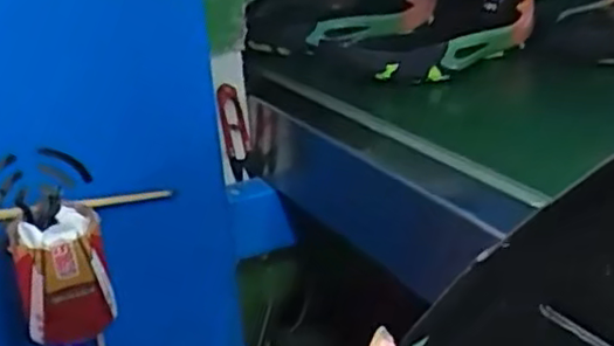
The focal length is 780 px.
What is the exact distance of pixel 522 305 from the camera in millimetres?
195

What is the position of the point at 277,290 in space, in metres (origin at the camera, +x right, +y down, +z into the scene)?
(-0.030, 0.121, 0.804)

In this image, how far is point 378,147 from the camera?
554mm

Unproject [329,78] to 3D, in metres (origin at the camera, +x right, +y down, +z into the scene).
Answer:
(0.020, -0.086, 0.711)

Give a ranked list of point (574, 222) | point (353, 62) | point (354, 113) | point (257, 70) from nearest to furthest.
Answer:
1. point (574, 222)
2. point (354, 113)
3. point (353, 62)
4. point (257, 70)

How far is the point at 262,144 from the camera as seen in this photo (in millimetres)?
695

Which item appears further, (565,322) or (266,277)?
(266,277)

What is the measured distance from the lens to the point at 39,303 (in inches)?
21.90

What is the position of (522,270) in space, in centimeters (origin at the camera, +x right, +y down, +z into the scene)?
(5.4, 2.4, 19.5)

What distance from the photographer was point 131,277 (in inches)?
25.64

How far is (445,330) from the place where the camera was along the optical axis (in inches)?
7.83

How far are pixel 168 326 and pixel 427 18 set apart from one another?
1.467 feet

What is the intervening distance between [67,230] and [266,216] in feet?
0.618

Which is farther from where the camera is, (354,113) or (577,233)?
(354,113)

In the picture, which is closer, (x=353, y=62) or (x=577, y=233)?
(x=577, y=233)

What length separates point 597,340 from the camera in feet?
0.606

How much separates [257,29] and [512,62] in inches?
10.24

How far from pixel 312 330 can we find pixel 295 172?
9.80 inches

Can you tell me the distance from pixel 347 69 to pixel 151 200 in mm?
209

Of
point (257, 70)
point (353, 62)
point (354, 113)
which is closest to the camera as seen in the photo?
point (354, 113)

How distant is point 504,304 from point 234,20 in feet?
1.698

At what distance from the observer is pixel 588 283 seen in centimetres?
18.9

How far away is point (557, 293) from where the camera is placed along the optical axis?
192 mm
